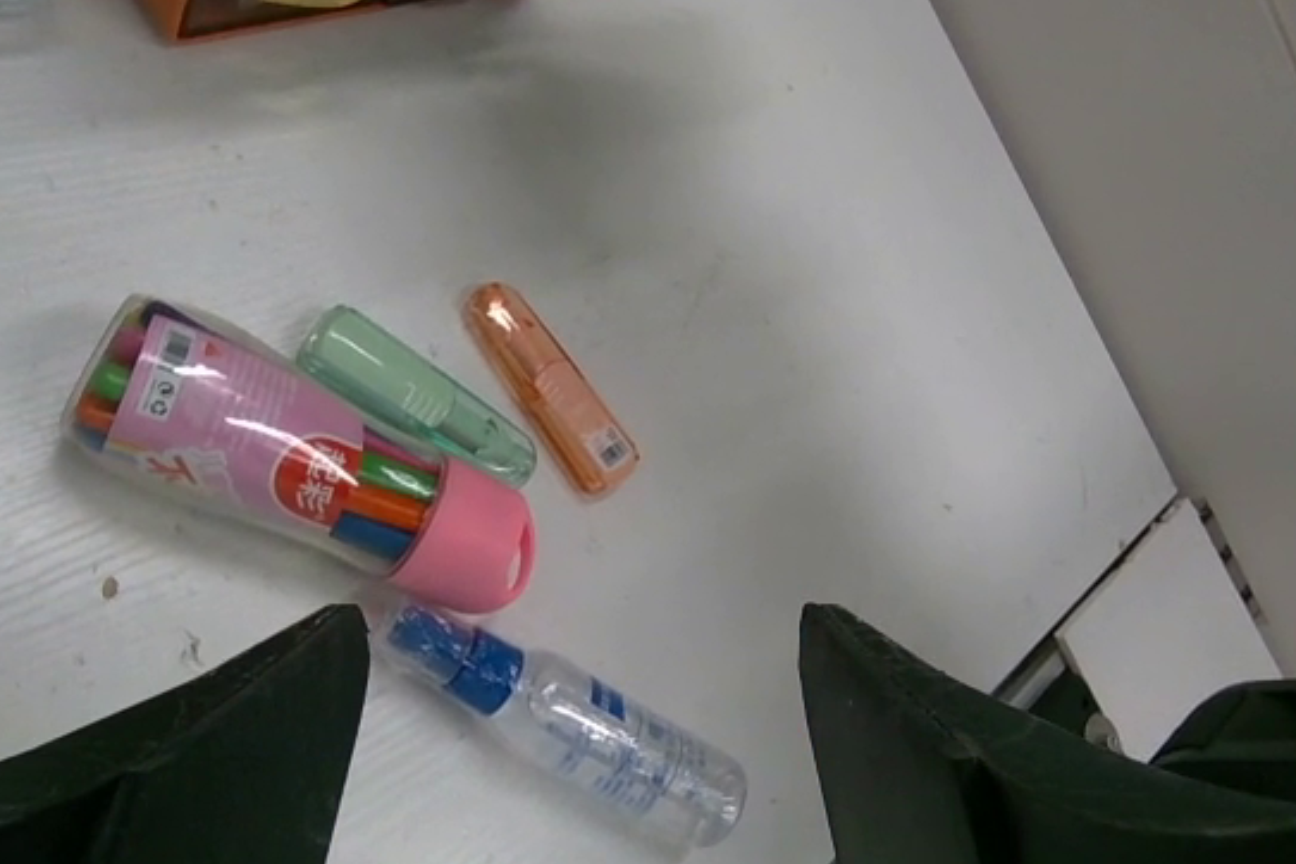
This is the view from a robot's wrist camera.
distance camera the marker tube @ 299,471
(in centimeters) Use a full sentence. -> Measured from the camera, the marker tube @ 299,471 is 24.9 centimeters away.
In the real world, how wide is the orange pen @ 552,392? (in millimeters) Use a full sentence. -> The orange pen @ 552,392 is roughly 25 millimeters across.
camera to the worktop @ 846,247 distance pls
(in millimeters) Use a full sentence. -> Along the camera's viewing axis, the worktop @ 846,247 is 469 millimeters out.
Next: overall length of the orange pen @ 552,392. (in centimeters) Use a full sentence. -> The estimated length of the orange pen @ 552,392 is 8.7 centimeters.
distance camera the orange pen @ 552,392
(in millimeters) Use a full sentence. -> Looking through the camera, the orange pen @ 552,392 is about 333 millimeters away.
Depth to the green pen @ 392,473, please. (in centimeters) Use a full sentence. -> The distance from the camera to the green pen @ 392,473 is 26.4 centimeters.
